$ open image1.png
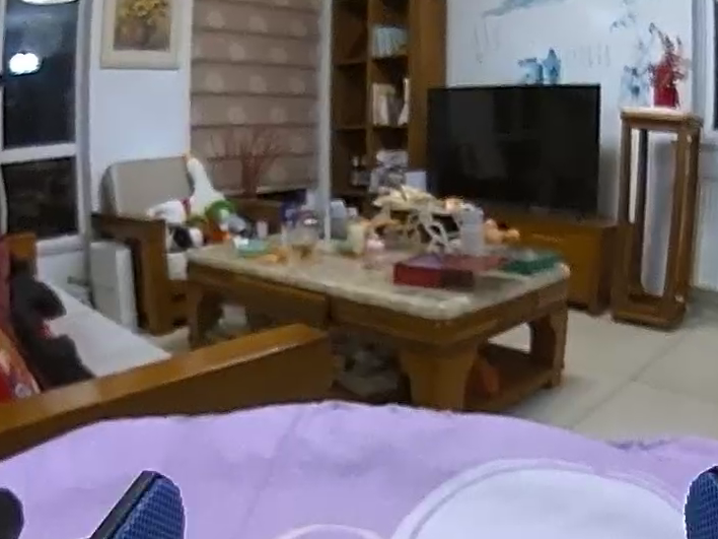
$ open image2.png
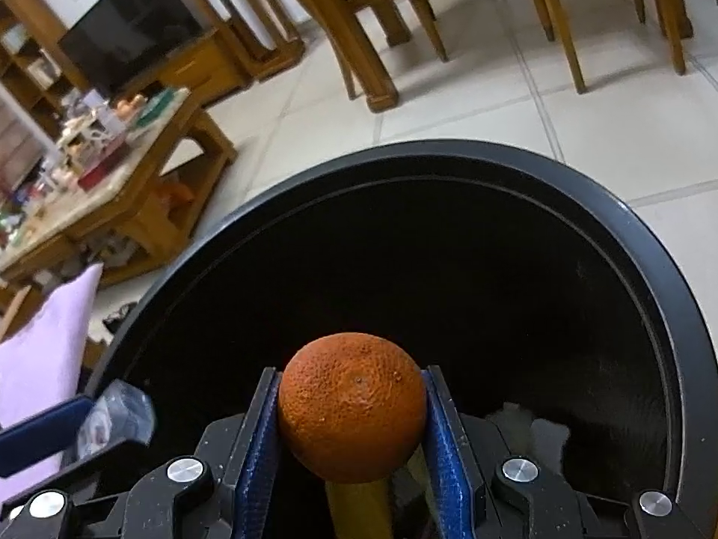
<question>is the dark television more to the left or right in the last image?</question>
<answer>left</answer>
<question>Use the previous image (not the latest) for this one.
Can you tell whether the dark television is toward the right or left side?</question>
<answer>right</answer>
